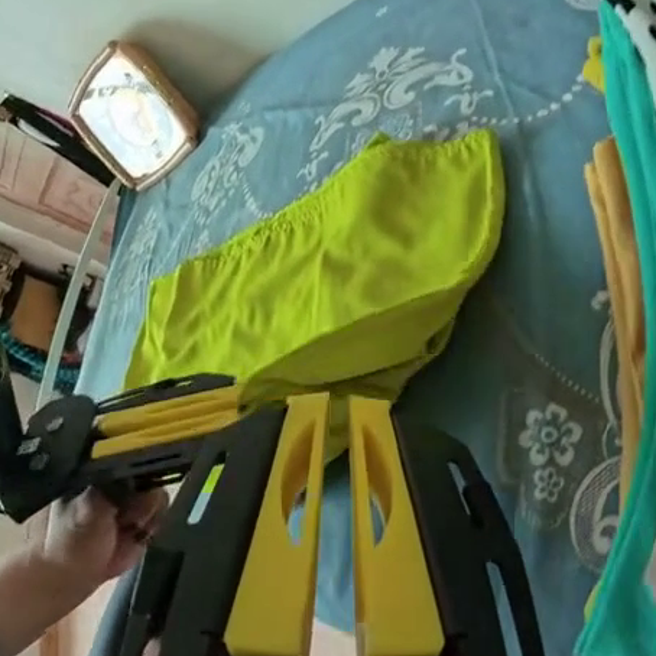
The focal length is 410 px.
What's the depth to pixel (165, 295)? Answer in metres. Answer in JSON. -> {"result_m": 0.725}
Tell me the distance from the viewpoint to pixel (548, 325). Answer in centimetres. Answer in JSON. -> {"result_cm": 27.7}
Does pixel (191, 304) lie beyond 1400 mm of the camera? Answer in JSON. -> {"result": false}
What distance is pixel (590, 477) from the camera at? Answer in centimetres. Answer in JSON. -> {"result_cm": 21.6}
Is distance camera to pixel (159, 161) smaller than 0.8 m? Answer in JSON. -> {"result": false}
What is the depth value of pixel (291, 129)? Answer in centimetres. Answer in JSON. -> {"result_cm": 69.1}
